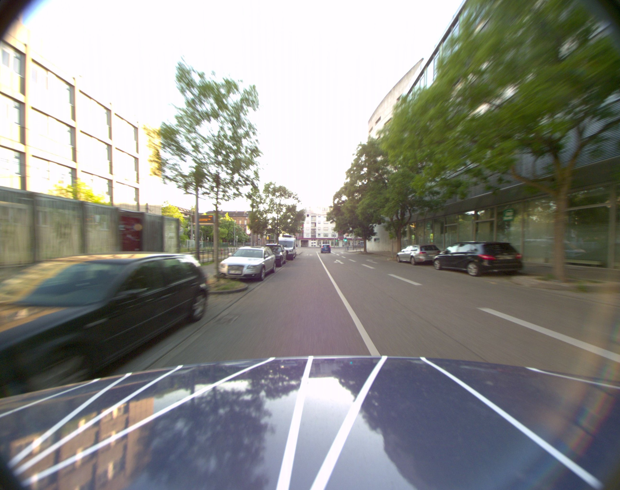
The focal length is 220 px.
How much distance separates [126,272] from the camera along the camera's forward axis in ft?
10.1

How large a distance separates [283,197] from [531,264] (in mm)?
16671

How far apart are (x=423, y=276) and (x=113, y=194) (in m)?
38.3

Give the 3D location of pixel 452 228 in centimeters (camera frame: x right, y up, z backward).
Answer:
(1272, 174, -1964)

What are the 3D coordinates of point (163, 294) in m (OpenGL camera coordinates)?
(-2.39, -0.76, -3.53)

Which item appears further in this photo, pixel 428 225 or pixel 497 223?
pixel 428 225

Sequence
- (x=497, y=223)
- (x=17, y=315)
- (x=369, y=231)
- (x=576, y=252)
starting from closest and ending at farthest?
(x=17, y=315)
(x=497, y=223)
(x=576, y=252)
(x=369, y=231)

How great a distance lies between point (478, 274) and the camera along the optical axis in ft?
30.3

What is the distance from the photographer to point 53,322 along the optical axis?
2299 millimetres

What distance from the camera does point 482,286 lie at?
8.10 meters

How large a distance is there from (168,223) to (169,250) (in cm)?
161

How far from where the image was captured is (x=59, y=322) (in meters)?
2.25

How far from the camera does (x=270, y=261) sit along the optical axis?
1117 centimetres

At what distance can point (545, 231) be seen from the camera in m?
11.4

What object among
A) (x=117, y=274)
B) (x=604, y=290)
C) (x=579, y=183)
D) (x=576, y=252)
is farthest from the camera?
(x=576, y=252)

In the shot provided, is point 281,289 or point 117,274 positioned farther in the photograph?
point 281,289

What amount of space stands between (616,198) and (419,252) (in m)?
8.38

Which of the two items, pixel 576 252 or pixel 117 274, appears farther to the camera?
pixel 576 252

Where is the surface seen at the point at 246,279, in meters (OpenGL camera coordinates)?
(-2.55, -1.28, -8.64)

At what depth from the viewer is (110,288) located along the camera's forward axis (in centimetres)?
268

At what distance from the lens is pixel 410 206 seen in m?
17.3

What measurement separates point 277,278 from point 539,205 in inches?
572

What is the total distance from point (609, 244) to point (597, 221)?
18.9 ft
